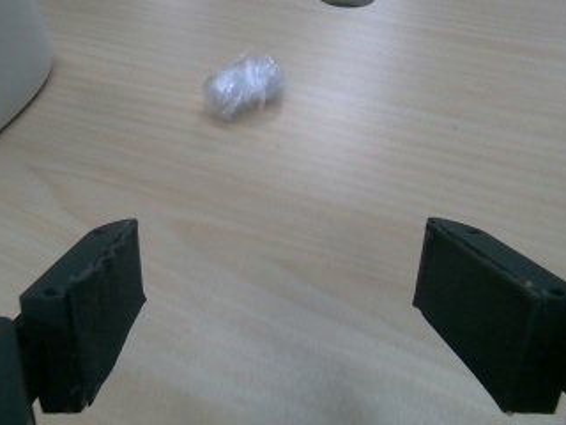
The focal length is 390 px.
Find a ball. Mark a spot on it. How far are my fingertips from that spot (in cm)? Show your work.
Where the fingertips would meet: at (273, 234), depth ≈ 11.2 cm
Ball: at (241, 85), depth ≈ 22.1 cm
Forward = object depth − fingertip depth = 22.1 − 11.2 = 10.9 cm
Right of the fingertips ≈ -1.0 cm
Down from the fingertips ≈ -7.9 cm
Distance = √(forward² + right² + down²) = √(10.9² + (-1.0)² + (-7.9)²) = 13.5 cm
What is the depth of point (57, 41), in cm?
27.4
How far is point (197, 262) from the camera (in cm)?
16.7
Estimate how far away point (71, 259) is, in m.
0.07
